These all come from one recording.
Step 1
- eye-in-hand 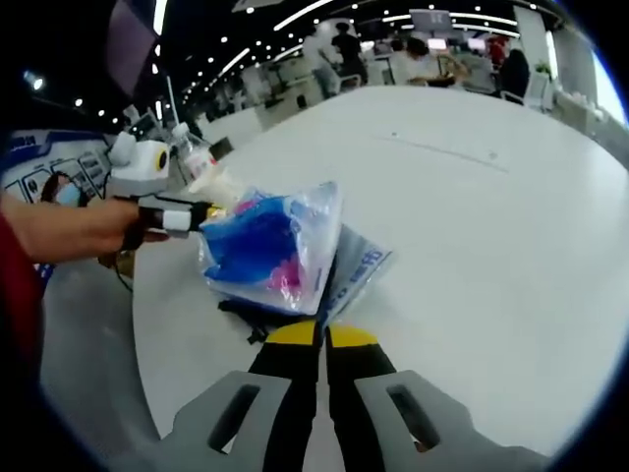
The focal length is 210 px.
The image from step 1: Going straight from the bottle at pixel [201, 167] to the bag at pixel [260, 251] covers 27.3 cm.
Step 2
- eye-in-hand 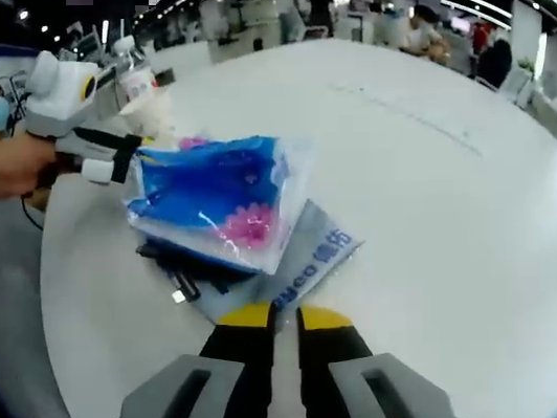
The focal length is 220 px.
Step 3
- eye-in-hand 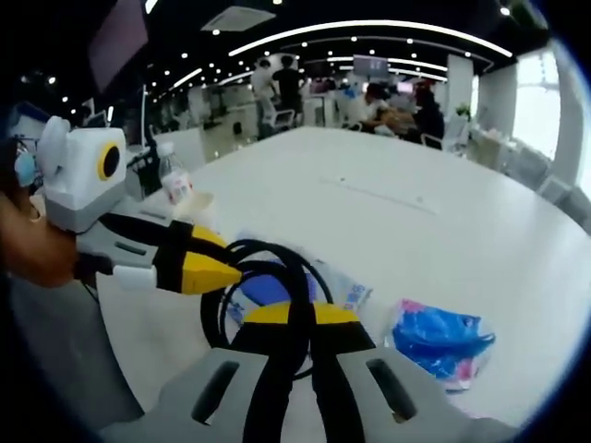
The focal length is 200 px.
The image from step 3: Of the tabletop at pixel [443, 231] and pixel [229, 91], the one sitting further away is pixel [229, 91].
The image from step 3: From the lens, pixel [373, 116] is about 209.3 cm away.
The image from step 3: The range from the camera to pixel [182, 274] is 10.7 cm.
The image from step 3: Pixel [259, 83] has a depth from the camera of 260.4 cm.
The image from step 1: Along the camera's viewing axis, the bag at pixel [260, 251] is 14.3 cm out.
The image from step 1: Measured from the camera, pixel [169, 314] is 21.8 cm away.
